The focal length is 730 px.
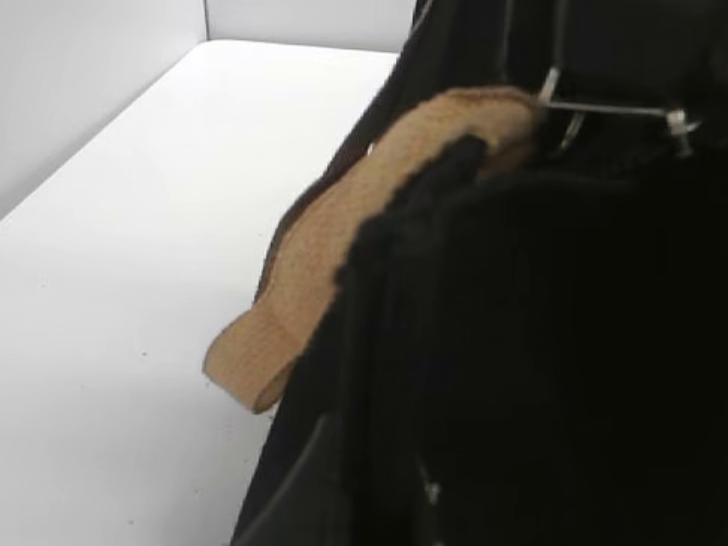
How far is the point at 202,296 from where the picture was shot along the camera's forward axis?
0.370 metres

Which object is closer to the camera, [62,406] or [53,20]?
[62,406]

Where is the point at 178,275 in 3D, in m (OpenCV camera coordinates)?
(-0.097, 0.002, 0.385)

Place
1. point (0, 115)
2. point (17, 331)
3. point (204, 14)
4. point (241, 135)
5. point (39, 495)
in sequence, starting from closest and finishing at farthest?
point (39, 495) < point (17, 331) < point (0, 115) < point (241, 135) < point (204, 14)

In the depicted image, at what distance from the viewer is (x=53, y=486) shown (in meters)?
0.273

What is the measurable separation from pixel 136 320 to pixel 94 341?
0.022 metres

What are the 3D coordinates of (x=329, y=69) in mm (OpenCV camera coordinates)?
(-30, -176, 637)

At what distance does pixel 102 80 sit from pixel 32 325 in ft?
0.764

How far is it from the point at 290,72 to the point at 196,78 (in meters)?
0.079

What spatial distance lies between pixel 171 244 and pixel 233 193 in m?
0.064

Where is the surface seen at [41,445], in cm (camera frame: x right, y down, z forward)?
(-12.7, 6.7, 29.0)

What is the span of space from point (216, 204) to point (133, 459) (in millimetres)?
199

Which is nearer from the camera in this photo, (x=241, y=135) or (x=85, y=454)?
(x=85, y=454)

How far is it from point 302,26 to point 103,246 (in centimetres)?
34.4

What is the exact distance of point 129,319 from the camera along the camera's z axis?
1.163 feet

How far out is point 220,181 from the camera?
469 millimetres

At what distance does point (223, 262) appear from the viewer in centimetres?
39.6

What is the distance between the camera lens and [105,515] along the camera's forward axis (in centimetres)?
26.2

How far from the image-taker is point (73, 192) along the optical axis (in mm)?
455

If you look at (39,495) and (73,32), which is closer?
(39,495)

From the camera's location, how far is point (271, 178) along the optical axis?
473mm

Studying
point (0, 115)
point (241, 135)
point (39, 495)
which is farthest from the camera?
point (241, 135)

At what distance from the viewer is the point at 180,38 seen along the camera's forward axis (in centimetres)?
62.2
